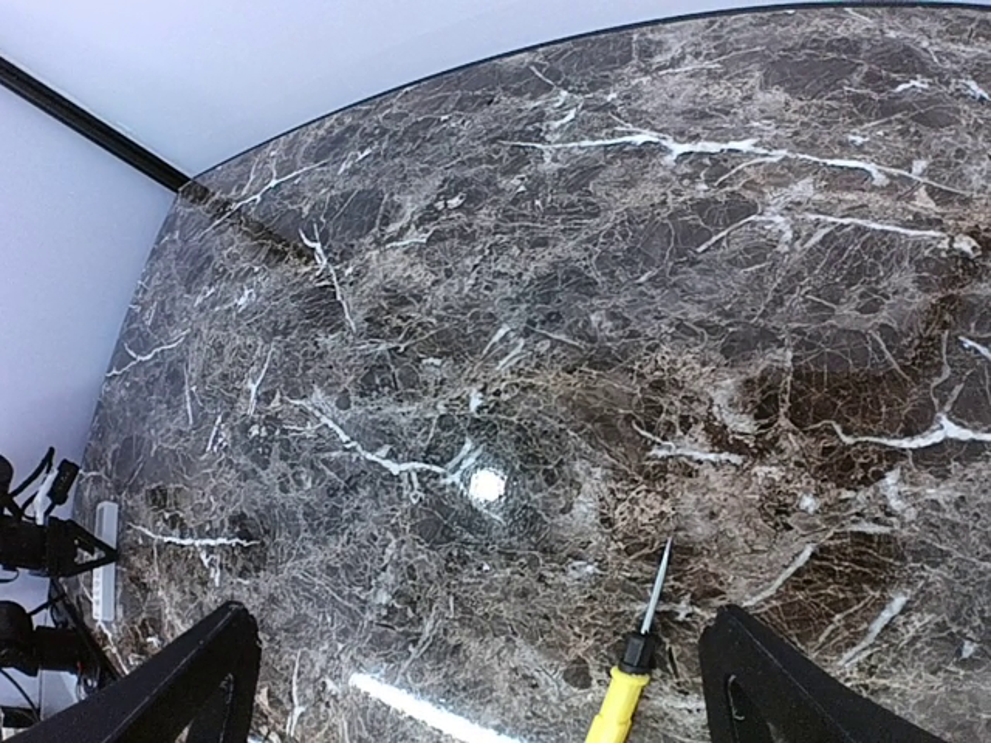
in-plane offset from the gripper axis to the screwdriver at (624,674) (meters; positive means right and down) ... [0.066, 0.129]
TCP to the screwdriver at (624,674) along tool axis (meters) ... 0.070
